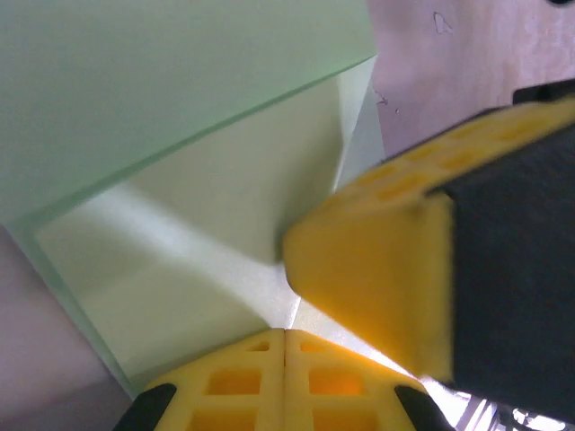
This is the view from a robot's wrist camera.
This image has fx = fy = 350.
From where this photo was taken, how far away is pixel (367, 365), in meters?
0.07 m
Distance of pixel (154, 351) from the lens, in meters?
0.07 m
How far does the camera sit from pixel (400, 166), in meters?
0.08 m
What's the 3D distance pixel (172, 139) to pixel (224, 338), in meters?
0.05 m
